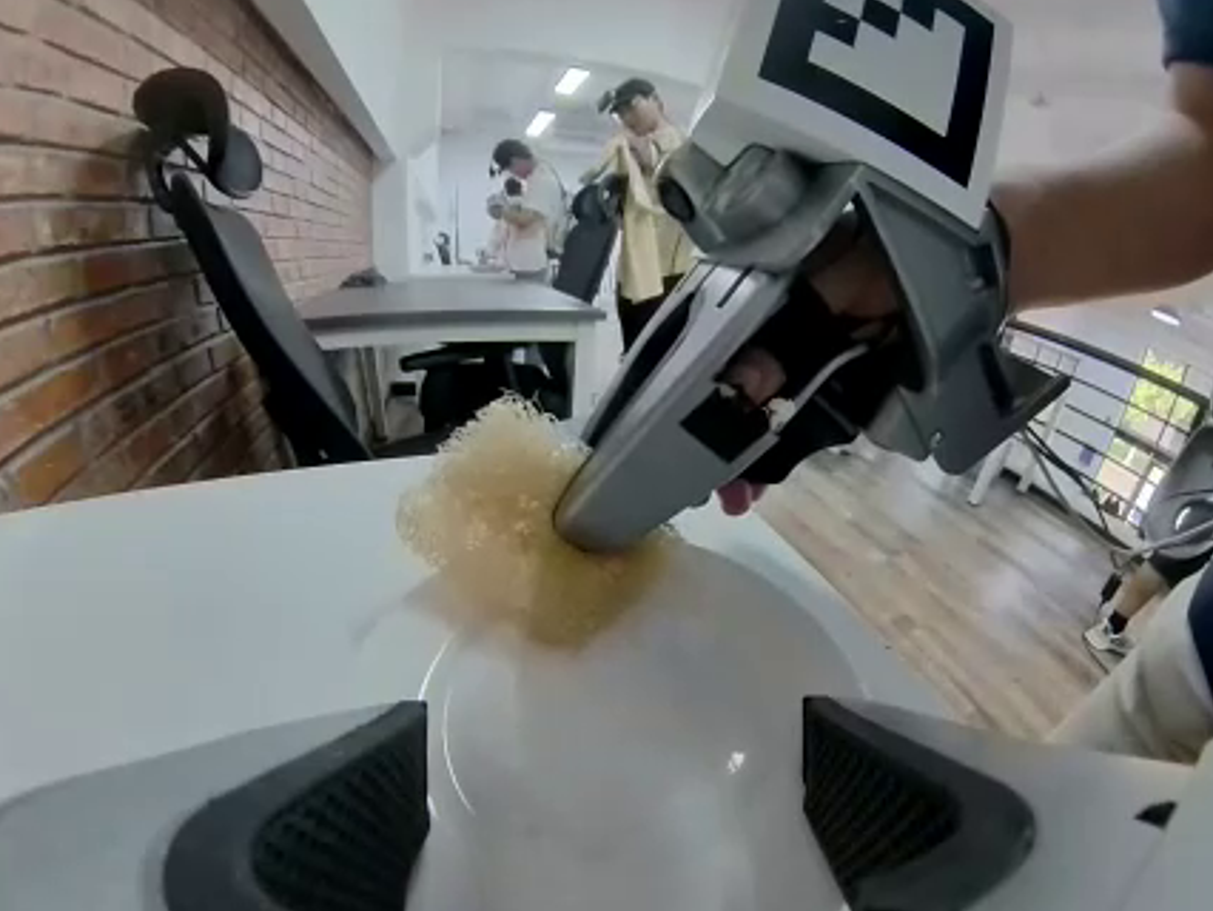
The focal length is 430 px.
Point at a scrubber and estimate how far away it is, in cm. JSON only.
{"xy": [511, 528], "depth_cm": 14.7}
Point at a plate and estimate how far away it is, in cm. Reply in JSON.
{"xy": [607, 827], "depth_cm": 9.0}
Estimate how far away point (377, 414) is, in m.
1.960
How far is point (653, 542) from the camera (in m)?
0.158
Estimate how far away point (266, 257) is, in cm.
57.2
